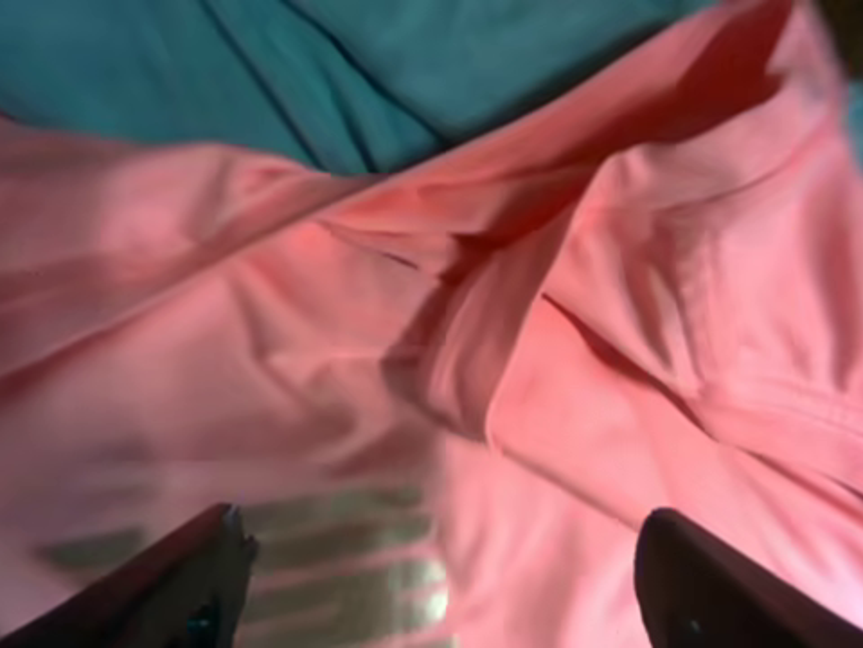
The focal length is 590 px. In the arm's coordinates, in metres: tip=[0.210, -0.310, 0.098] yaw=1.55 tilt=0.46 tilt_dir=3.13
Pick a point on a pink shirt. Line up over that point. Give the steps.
Pink shirt: at (583, 326)
Where the gripper would land: (442, 462)
Error right in the picture ≈ 0.034 m
Error up in the picture ≈ 0.036 m
Picture right, in the arm's axes = (cos(yaw), sin(yaw)) = (cos(1.55), sin(1.55)) = (0.021, 1.000)
Picture up, in the arm's axes = (-sin(yaw), cos(yaw)) = (-1.000, 0.021)
Move = error right * picture right + error up * picture up = 0.034 * (0.021, 1.000) + 0.036 * (-1.000, 0.021) = (-0.035, 0.035) m
Target = tip + move = (0.210, -0.310) + (-0.035, 0.035) = (0.175, -0.275) m
Length of the move = sqrt((-0.035)^2 + 0.035^2) = 0.049 m
Lined up already (within 0.02 m)? 0.049 >= 0.02, so no
